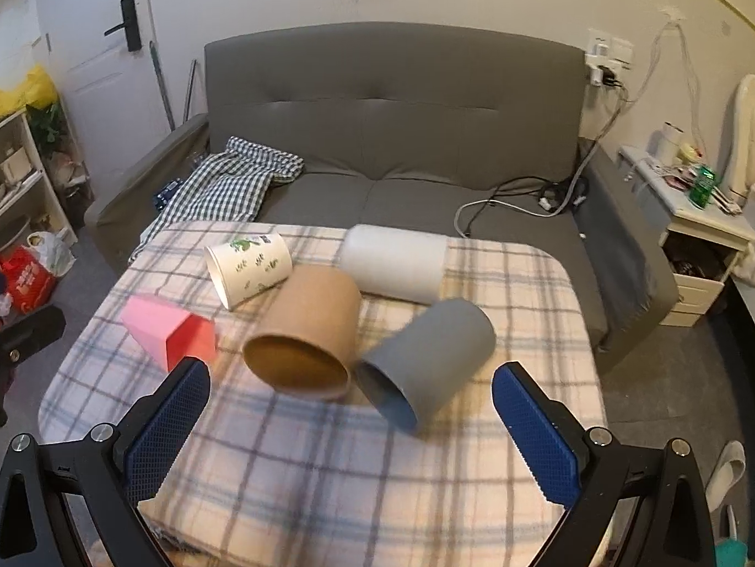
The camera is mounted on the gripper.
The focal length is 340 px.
If I want to set a napkin beside the grey cup at <427, 356> on the side away from the white leaf-print cup at <249, 268>, which side of the grey cup at <427, 356> is that in the image, right or left? right
Which direction, left or right, in the image should the brown paper cup at <309, 334> be carried to place it onto the pink faceted cup at <168, 326>? left
Which direction, right or left from the camera's perspective, does the grey cup at <427, 356> travel if someone pushes it directly toward the white leaf-print cup at <249, 268>? left
Does the pink faceted cup at <168, 326> fall inside the left half of the frame? yes
